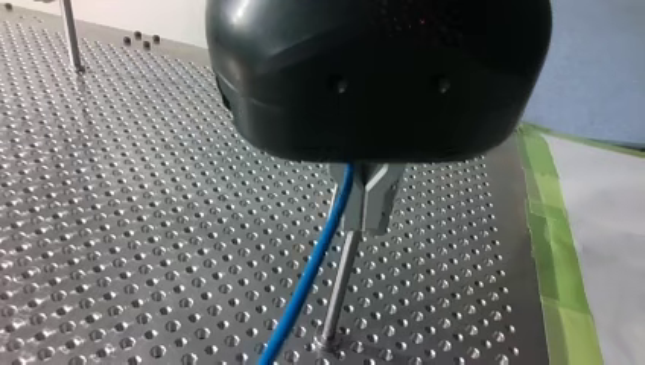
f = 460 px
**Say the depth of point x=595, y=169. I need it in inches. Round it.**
23 inches

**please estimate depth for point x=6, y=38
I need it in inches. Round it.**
24 inches

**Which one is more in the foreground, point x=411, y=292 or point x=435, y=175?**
point x=411, y=292

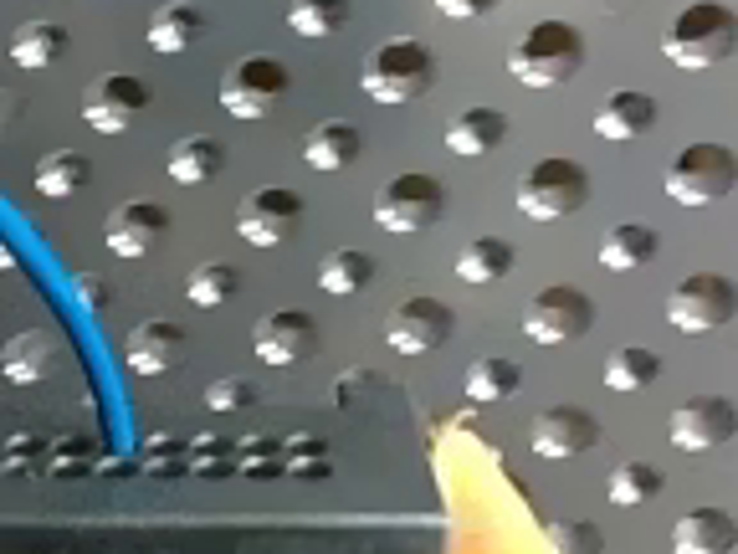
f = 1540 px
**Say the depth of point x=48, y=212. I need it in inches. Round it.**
9 inches

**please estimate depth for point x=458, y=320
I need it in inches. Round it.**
9 inches

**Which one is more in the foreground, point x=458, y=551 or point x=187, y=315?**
point x=458, y=551

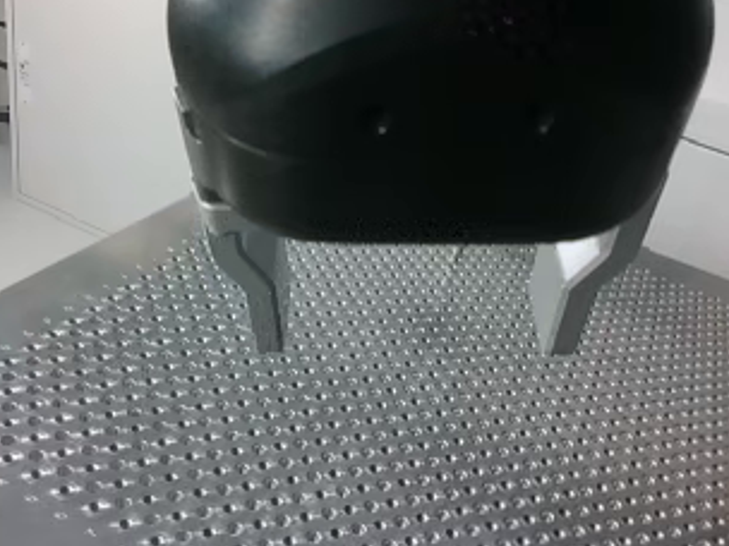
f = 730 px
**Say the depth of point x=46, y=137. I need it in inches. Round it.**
71 inches

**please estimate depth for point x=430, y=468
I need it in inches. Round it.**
19 inches

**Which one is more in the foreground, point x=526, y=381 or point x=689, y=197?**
point x=526, y=381

